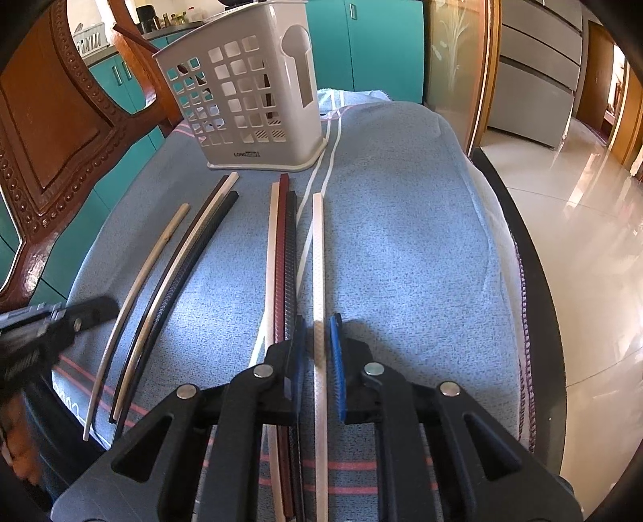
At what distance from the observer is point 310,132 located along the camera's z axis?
209mm

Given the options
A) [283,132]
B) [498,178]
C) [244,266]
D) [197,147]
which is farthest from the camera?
[498,178]

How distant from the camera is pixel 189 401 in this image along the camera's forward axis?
0.195 ft

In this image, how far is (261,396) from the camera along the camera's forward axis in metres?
0.07

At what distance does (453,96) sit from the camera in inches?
30.80

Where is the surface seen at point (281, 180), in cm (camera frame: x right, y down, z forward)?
(-3.2, -7.0, 20.6)

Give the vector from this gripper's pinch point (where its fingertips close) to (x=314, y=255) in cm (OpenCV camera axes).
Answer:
(-0.3, -4.0, 2.8)

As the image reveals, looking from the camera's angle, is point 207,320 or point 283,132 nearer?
point 207,320

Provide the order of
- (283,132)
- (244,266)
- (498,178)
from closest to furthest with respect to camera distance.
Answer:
(244,266)
(283,132)
(498,178)

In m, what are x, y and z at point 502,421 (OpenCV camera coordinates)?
(0.089, 0.078, 0.075)

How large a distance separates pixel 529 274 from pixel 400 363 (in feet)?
2.56

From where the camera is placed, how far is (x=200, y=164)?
0.27 m

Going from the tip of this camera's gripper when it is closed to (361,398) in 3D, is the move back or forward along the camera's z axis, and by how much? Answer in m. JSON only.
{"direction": "back", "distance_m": 0.060}

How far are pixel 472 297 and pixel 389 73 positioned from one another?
154.3 centimetres

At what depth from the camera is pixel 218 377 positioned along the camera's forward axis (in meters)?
0.12

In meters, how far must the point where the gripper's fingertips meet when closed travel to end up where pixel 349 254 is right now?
0.05

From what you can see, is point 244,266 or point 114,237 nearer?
point 244,266

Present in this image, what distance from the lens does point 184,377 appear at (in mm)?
121

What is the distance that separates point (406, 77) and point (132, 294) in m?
1.62

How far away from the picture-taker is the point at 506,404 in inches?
3.12

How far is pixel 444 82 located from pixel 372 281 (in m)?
1.25

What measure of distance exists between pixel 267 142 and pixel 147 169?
0.574ft

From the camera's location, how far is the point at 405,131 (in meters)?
0.21

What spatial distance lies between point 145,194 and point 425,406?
1.041 ft

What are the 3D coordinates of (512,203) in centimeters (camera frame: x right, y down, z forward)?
(78.7, -23.2, 74.9)

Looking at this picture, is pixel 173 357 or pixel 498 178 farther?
pixel 498 178

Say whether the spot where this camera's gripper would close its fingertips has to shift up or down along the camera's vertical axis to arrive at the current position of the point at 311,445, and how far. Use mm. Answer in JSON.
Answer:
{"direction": "down", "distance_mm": 51}
